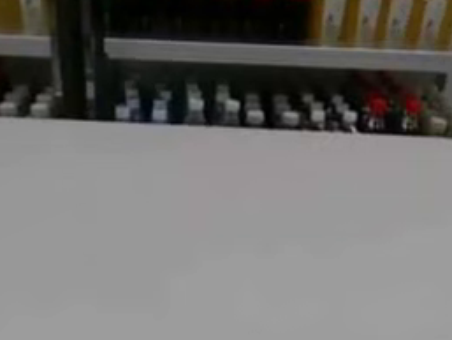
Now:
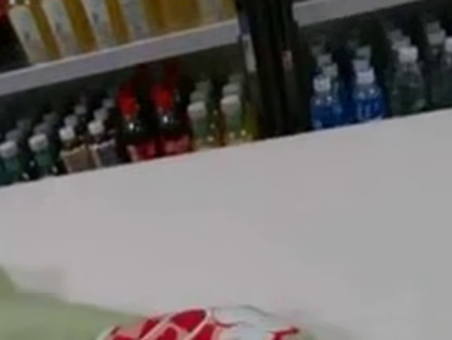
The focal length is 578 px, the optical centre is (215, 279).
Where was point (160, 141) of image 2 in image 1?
out of view
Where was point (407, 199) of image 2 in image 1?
[72, 168]
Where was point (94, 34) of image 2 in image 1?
out of view
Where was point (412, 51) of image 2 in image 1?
[199, 103]
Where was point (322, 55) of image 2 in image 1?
[131, 89]
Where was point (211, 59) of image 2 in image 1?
[34, 68]
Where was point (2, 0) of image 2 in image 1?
out of view
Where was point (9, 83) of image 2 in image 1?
out of view
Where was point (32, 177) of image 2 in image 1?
out of view
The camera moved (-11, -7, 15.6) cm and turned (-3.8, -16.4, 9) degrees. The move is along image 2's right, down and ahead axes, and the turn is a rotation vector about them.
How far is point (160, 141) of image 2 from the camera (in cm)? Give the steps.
Match in image 1: out of view, so can't triangulate
Estimated depth: about 122.2 cm
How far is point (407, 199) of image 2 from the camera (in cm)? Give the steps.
Match in image 1: (72, 168)
Lens distortion: small
Corrected for the turn = (72, 168) rotated by (3.8, 16.4, -9) degrees = (221, 143)
Parallax in x = 221 - 407 = -186 px
Pixels from centre = 221 - 215 = 6 px
Depth = (focal length * move right - pixels from centre * move ahead) / parallax = (578 * (-11) - 6 * 15.6) / (-186) = (-6358 - 93.6) / (-186) = -6451.6 / (-186) = 34.7 cm
